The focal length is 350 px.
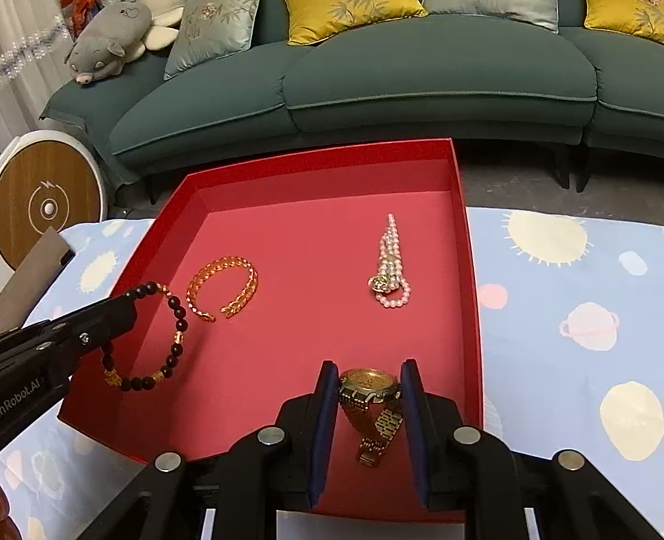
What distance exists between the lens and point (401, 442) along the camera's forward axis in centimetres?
15.2

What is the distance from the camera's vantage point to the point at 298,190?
0.293m

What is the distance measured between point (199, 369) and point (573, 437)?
226 mm

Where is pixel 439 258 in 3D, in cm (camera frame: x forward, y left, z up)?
(22.2, -7.1, 0.8)

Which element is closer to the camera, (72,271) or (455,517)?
(455,517)

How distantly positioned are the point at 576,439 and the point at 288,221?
0.259 meters

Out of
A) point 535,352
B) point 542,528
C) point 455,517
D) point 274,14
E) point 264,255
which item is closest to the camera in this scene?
point 542,528

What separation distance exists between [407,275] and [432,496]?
17.1cm

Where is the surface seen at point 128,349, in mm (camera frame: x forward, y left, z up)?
(226, 156, -58)

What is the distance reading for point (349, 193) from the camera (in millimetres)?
286

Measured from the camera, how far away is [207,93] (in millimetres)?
801

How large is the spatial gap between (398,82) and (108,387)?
693 mm

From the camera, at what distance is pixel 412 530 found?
0.402 ft

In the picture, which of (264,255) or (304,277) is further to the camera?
(264,255)

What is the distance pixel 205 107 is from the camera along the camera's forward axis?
794mm

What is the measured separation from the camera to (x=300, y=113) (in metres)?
0.741

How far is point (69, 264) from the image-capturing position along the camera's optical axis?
1.230 feet
